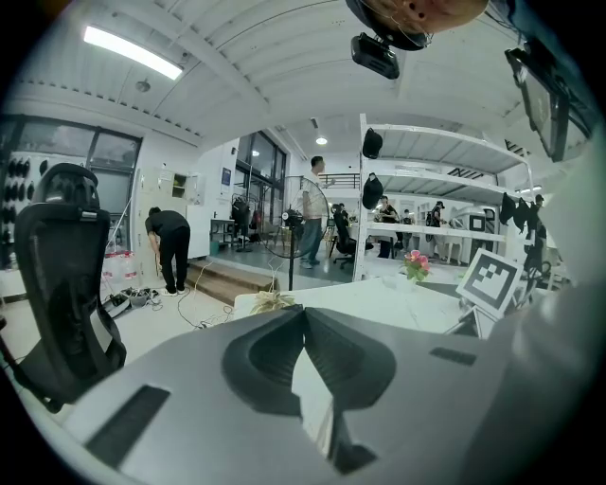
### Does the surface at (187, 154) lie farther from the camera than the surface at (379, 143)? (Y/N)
Y

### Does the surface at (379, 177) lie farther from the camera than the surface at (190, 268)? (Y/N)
N

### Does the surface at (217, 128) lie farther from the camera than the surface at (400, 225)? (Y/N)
Y

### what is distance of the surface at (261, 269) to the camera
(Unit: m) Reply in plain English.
Close to 2.15 meters.

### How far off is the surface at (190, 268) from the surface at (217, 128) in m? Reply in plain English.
Looks like 2.80 meters.

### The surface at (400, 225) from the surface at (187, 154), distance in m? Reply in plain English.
~3.83 meters

